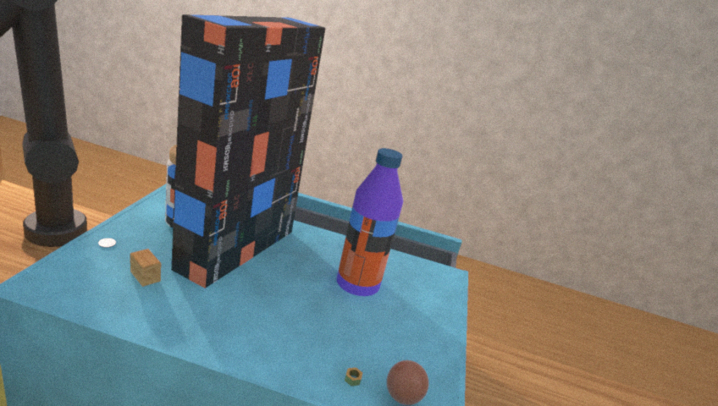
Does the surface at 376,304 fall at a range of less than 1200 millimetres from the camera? yes
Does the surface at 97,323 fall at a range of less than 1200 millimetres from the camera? yes
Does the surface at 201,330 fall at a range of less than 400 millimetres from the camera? no
